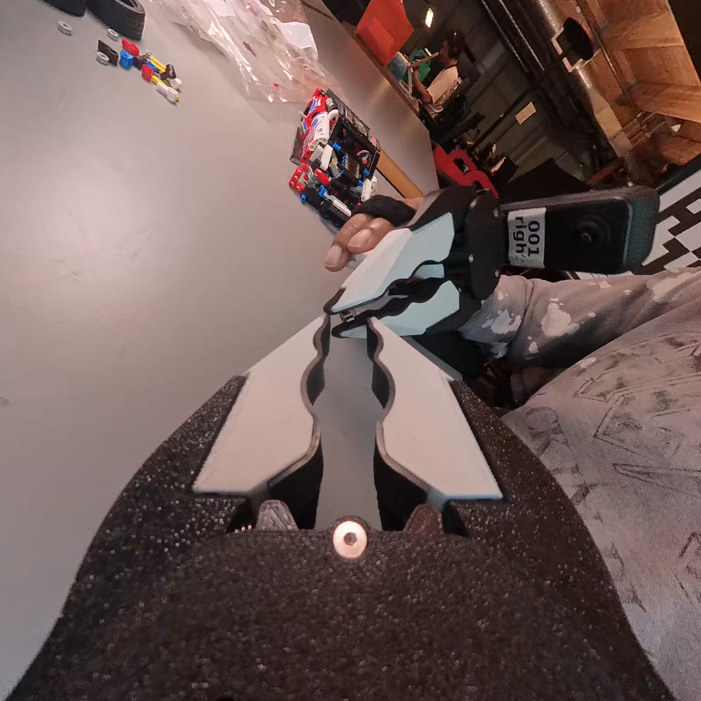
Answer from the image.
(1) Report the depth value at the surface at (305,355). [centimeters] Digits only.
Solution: 10.5
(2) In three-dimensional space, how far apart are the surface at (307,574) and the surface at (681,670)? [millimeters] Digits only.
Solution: 247
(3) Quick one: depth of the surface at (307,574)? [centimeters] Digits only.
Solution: 4.7
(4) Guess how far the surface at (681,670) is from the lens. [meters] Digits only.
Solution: 0.154
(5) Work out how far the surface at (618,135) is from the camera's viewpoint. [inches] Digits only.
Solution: 191.9
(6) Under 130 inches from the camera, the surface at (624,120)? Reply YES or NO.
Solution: NO
